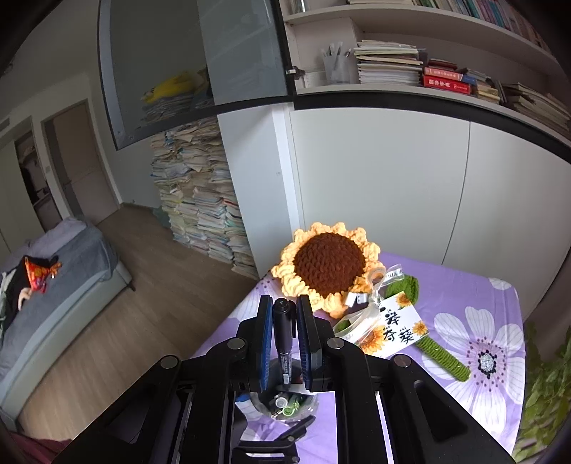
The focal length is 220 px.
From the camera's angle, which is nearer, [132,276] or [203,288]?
[203,288]

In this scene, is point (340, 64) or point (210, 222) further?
point (210, 222)

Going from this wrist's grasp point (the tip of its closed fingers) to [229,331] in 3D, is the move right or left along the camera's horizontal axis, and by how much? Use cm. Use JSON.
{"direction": "left", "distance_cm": 9.8}

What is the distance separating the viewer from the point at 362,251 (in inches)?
15.95

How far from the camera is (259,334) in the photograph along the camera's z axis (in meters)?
0.086

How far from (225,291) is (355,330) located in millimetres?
983

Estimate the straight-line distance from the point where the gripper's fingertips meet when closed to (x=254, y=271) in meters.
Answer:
1.081

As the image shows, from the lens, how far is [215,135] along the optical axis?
0.815m

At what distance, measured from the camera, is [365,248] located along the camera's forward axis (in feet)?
1.322

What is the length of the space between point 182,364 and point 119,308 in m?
1.526

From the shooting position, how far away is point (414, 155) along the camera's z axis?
47.3 cm

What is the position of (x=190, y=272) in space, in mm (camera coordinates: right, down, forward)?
(-601, 183, 1328)

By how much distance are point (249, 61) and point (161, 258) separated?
150.3 cm

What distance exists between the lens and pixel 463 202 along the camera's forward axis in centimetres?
45.5

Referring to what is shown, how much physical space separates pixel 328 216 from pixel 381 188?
0.217 metres

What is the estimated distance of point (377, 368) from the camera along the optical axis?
0.222 feet

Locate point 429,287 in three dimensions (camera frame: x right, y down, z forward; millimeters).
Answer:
(290, 87, 363)

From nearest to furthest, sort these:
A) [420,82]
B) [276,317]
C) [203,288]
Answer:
1. [276,317]
2. [420,82]
3. [203,288]

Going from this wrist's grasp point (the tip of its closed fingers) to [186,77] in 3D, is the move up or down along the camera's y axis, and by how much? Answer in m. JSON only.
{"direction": "up", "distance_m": 0.365}

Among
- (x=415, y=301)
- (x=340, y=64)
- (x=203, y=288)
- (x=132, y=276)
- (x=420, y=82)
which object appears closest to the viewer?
(x=415, y=301)

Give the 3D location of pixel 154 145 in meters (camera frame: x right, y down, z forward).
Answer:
(-0.807, -0.615, 1.105)

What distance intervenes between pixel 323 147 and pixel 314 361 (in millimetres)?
636

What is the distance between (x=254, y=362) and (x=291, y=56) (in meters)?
0.765

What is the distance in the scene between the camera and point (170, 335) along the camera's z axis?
942mm

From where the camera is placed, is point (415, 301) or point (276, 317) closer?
point (276, 317)

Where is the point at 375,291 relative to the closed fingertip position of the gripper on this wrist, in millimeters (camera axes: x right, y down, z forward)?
(142, 37, 186)

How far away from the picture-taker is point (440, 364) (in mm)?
239
